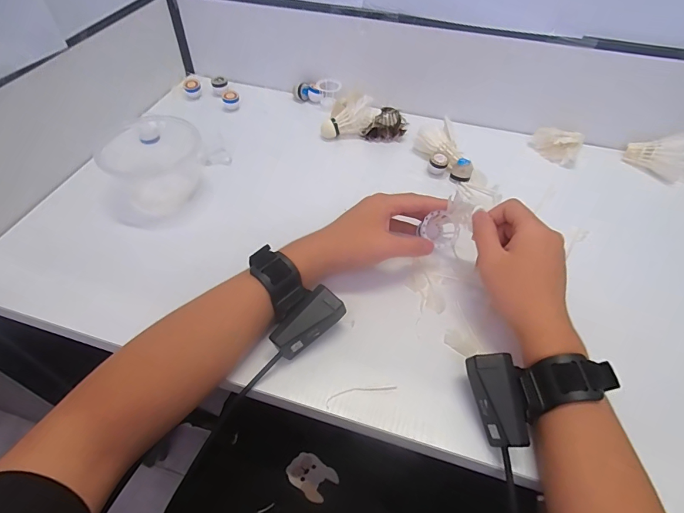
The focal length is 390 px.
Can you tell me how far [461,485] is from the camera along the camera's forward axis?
0.415 meters

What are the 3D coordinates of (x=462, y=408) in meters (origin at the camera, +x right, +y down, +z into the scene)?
(0.103, 0.131, 0.335)

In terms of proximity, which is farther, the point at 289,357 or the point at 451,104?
the point at 451,104

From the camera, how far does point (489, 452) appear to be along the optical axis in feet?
1.031

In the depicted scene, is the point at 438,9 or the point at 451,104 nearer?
the point at 438,9

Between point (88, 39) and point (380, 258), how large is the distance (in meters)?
0.455

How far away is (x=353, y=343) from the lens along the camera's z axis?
1.232ft

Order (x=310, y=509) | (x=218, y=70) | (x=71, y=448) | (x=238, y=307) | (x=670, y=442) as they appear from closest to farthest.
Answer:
1. (x=71, y=448)
2. (x=238, y=307)
3. (x=310, y=509)
4. (x=670, y=442)
5. (x=218, y=70)

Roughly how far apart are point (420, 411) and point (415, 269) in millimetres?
154

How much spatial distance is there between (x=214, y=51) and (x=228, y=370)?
23.69 inches

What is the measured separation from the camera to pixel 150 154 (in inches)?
22.02

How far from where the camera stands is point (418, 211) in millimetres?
410

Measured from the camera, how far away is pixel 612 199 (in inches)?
21.83

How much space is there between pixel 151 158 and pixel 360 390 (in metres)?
0.442

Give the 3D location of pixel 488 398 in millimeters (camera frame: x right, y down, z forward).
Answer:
(116, 113, 311)

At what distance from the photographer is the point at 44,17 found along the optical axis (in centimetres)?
44.8

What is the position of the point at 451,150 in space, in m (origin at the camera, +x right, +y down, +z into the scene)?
(0.149, -0.145, 0.540)

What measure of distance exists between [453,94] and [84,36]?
0.515 metres

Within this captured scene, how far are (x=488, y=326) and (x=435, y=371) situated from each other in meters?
0.075

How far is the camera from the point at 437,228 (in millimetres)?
446

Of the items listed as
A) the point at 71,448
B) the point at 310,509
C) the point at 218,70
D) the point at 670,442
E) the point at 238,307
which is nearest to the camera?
the point at 71,448

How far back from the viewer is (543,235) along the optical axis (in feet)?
1.118

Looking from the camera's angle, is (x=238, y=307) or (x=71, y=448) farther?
(x=238, y=307)
